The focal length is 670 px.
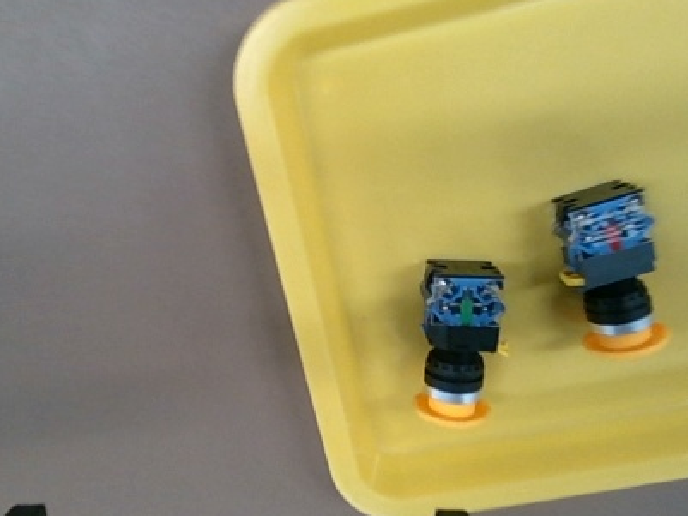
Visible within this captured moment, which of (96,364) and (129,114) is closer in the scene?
(129,114)

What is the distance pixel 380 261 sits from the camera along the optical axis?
0.337 meters

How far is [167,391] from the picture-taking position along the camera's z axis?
1.178 feet

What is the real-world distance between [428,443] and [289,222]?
15.3cm

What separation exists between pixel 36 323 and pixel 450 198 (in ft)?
0.744

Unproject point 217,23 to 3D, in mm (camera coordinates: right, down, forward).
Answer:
(-58, -107, 304)

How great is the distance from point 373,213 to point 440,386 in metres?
0.091

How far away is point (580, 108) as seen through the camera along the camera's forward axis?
0.317m

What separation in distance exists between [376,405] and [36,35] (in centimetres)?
25.2

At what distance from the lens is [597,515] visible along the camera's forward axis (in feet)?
1.266

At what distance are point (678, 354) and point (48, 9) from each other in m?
0.355

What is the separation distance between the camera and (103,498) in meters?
0.379

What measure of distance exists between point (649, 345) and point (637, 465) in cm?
7.0

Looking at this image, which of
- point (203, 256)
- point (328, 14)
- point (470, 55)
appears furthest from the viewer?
point (203, 256)

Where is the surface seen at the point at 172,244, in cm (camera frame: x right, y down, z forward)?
(-8.8, -0.7, 33.4)

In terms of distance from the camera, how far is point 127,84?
31.1cm

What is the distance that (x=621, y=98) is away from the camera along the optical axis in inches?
12.46

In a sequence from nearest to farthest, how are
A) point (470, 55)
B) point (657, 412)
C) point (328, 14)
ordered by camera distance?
point (328, 14) → point (470, 55) → point (657, 412)

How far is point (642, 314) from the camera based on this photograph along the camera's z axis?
0.315 meters

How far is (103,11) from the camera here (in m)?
0.301

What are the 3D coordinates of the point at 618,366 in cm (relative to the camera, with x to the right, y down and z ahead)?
(14.3, 5.7, 35.7)

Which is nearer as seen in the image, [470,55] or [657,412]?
[470,55]

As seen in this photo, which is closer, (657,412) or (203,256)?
(203,256)
